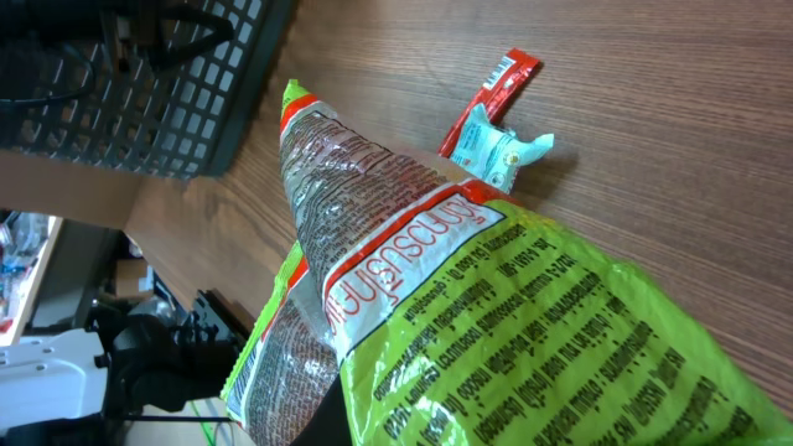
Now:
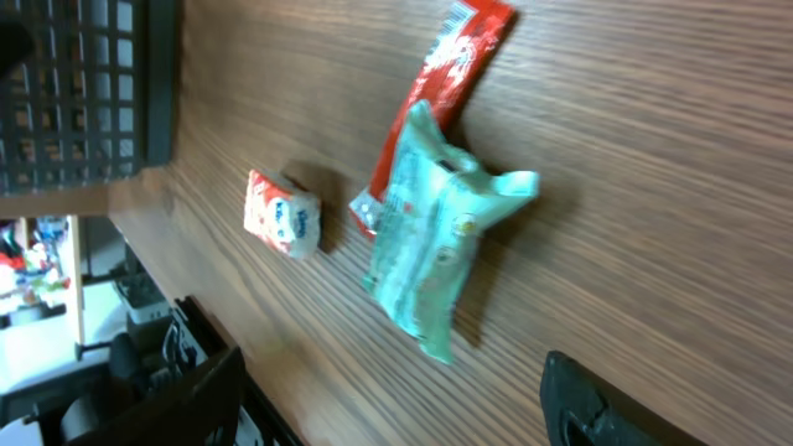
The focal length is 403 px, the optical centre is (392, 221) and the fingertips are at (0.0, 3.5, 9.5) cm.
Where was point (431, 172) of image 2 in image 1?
[490, 134]
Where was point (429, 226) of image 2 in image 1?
[486, 164]
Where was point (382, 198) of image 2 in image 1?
[450, 158]
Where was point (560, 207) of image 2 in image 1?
[564, 165]
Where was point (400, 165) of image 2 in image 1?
[465, 135]
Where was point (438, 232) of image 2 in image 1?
[493, 166]
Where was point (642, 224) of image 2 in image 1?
[613, 169]
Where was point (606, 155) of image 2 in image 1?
[592, 133]
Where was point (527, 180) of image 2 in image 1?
[550, 138]
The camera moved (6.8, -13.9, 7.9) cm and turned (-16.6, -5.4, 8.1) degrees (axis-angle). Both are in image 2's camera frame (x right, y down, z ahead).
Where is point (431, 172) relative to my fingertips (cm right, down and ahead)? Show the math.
Match in image 1: (490, 134)
Lens distortion: small
Without the rotation = (490, 134) rotated by (16.6, 5.4, -8.1) degrees = (522, -24)
Parallax in y = -24 - 172 = -196 px
Pixels from centre = -24 - 221 = -245 px
Depth = (focal length * move down - pixels from centre * move ahead) / parallax = (403 * (-13.9) - (-245) * 7.9) / (-196) = (-5601.7 - (-1935.5)) / (-196) = -3666.2 / (-196) = 18.7 cm
Right of the camera = (x - centre x) * depth / focal length = (431 - 392) * 18.7 / 403 = 1.8 cm
Down from the camera = (y - centre y) * depth / focal length = (172 - 221) * 18.7 / 403 = -2.3 cm
From the fingertips = (right, down, depth) - fingertips = (1.8, -2.3, 18.7) - (0.0, 3.5, 9.5) = (1.8, -5.8, 9.2) cm
Between the fingers? no
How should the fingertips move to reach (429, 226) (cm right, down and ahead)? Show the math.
Match in image 1: (486, 164)
Lens distortion: small
Without the rotation = (486, 164) rotated by (16.6, 5.4, -8.1) degrees = (519, 15)
Parallax in y = 15 - 226 = -211 px
Pixels from centre = 15 - 221 = -206 px
Depth = (focal length * move down - pixels from centre * move ahead) / parallax = (403 * (-13.9) - (-206) * 7.9) / (-211) = (-5601.7 - (-1627.4)) / (-211) = -3974.3 / (-211) = 18.8 cm
Right of the camera = (x - centre x) * depth / focal length = (429 - 392) * 18.8 / 403 = 1.7 cm
Down from the camera = (y - centre y) * depth / focal length = (226 - 221) * 18.8 / 403 = 0.2 cm
From the fingertips = (right, down, depth) - fingertips = (1.7, 0.2, 18.8) - (0.0, 3.5, 9.5) = (1.7, -3.3, 9.3) cm
Between the fingers? no
